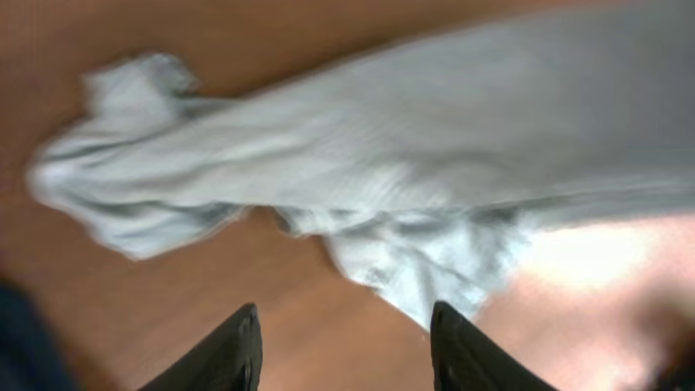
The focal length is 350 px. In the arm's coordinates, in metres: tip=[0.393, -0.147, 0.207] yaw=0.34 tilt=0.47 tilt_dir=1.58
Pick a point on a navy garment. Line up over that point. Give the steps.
Navy garment: at (33, 368)
Where the gripper would land: (307, 231)
Offset right in the picture ≈ -0.202 m
Offset up in the picture ≈ -0.097 m
Picture right, in the arm's axes = (cos(yaw), sin(yaw)) = (cos(0.34), sin(0.34)) = (0.943, 0.333)
Picture up, in the arm's axes = (-sin(yaw), cos(yaw)) = (-0.333, 0.943)
Move = offset right × picture right + offset up × picture up = -0.202 × (0.943, 0.333) + (-0.097) × (-0.333, 0.943) = (-0.158, -0.159) m
New position = tip + move = (0.393, -0.147) + (-0.158, -0.159) = (0.235, -0.306) m
Distance to move = √((-0.158)² + (-0.159)²) = 0.224 m
Lined up before the move (within 0.02 m)? 0.224 ≥ 0.02, so no
